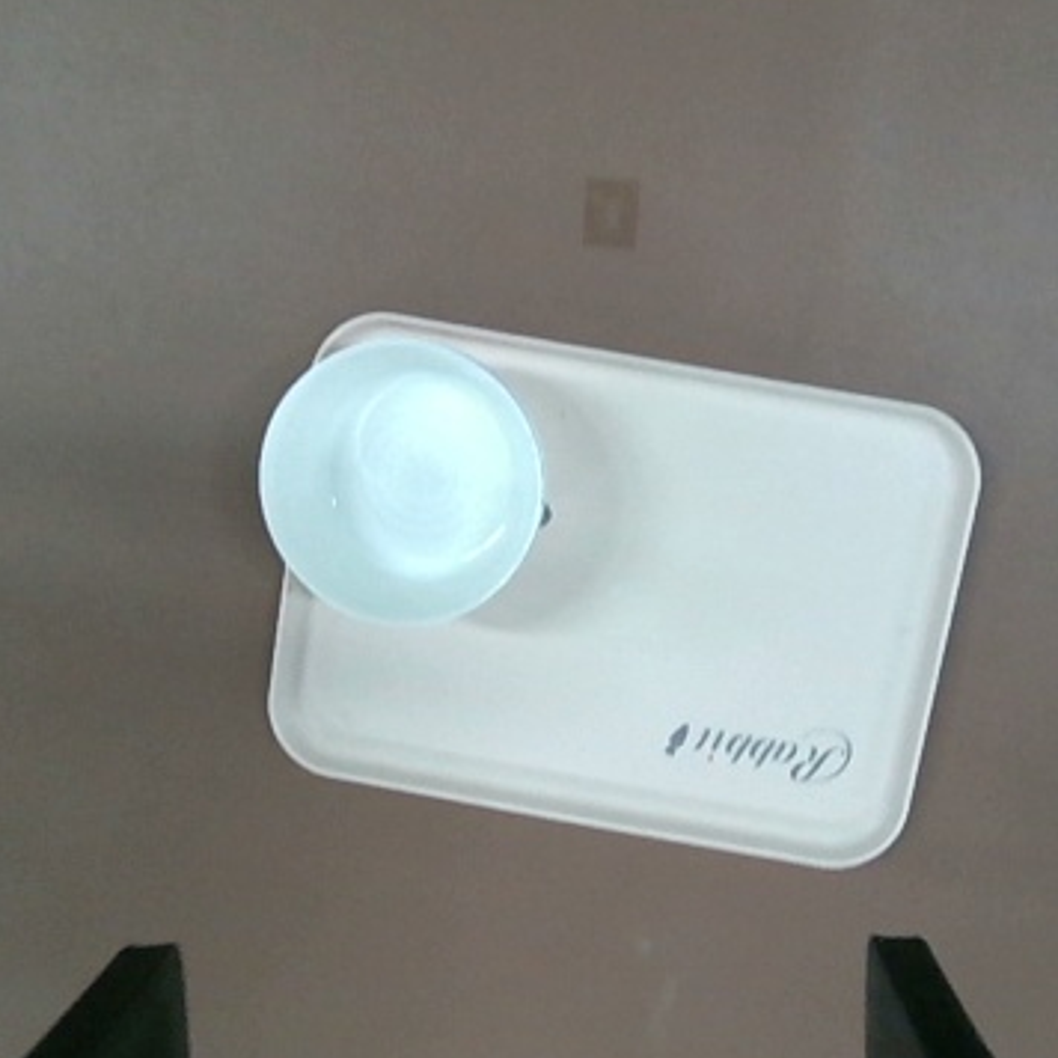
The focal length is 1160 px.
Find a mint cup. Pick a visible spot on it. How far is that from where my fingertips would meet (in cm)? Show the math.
Where the fingertips would meet: pixel (531, 962), depth ≈ 16.4 cm
Mint cup: pixel (399, 462), depth ≈ 51.7 cm
Forward = object depth - fingertip depth = 51.7 - 16.4 = 35.3 cm
Right of the fingertips ≈ -8.1 cm
Down from the fingertips ≈ -9.1 cm
Total distance = sqrt(forward^2 + right^2 + down^2) = sqrt(35.3^2 + (-8.1)^2 + (-9.1)^2) = 37.3 cm
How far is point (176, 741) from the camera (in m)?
0.561
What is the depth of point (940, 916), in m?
0.555
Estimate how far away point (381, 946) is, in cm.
57.0
